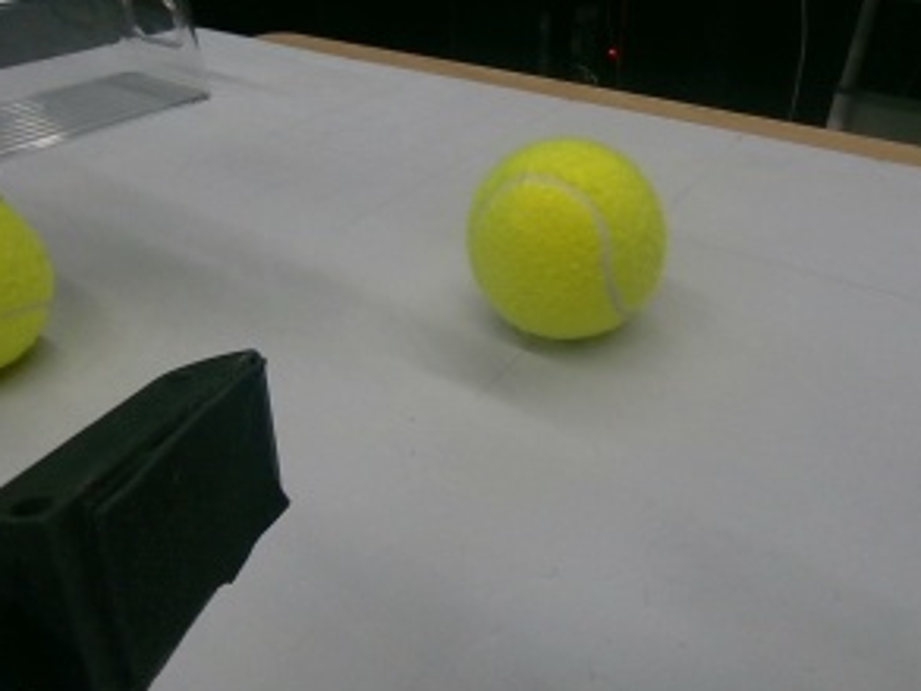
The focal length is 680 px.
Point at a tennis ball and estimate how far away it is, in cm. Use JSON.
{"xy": [570, 237], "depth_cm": 20.1}
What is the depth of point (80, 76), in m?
0.382
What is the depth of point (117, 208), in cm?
31.8
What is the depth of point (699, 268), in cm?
28.4
